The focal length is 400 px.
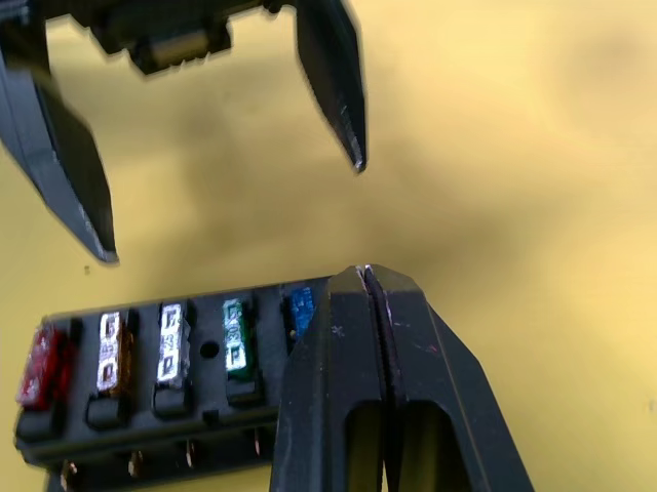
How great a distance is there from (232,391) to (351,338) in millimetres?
46

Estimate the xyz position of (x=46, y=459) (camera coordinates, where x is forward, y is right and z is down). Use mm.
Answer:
(98, -68, 51)

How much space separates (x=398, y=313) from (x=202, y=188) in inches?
4.92

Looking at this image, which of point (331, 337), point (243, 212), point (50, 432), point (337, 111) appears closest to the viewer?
point (331, 337)

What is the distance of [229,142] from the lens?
186 millimetres

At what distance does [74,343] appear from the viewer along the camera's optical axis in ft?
0.357

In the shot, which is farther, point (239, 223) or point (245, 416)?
point (239, 223)

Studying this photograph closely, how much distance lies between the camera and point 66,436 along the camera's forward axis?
0.097 metres

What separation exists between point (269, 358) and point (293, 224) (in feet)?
0.213

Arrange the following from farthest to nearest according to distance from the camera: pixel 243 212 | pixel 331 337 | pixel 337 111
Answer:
pixel 243 212
pixel 337 111
pixel 331 337

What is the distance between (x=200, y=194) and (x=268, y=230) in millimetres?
35

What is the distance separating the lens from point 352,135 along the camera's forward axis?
0.402 ft

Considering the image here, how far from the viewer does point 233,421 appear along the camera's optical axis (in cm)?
9.8

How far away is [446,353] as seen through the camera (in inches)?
2.60

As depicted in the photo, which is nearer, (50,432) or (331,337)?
(331,337)

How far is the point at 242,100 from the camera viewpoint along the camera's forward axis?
0.198m

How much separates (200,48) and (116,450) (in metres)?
0.121

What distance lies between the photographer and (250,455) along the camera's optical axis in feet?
0.361

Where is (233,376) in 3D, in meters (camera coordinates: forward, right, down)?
(0.100, -0.023, 0.032)

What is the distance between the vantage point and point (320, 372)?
0.200 feet

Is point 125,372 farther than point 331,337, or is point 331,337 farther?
point 125,372

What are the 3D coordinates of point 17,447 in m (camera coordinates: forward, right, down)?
(0.095, -0.073, 0.047)
